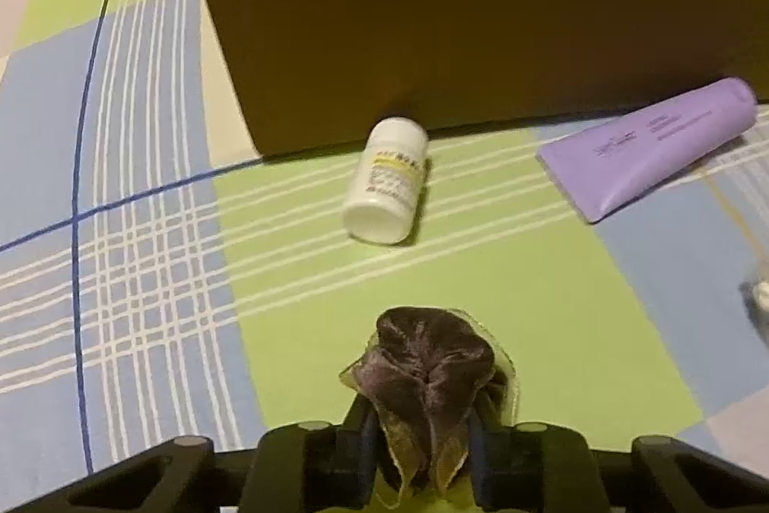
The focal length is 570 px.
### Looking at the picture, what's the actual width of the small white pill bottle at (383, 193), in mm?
26 millimeters

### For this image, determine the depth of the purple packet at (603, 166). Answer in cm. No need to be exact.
24 centimeters

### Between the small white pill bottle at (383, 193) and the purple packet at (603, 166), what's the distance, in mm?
101 millimeters

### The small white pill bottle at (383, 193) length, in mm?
53 millimeters

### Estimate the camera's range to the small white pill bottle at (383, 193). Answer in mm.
207 millimeters

